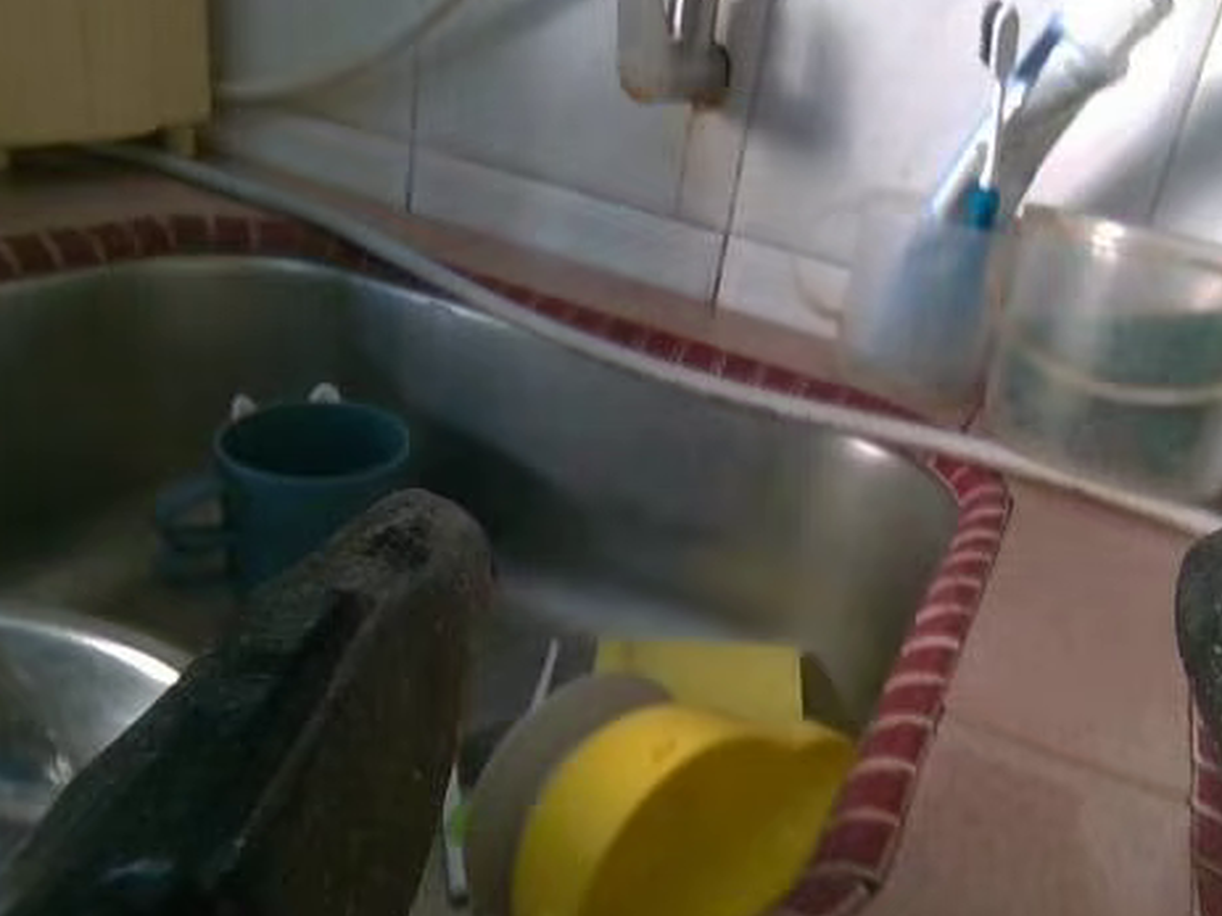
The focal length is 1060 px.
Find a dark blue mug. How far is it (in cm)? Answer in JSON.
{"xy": [262, 481], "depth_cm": 44.2}
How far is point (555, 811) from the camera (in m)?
0.326
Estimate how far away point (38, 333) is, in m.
0.451
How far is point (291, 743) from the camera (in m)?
0.062
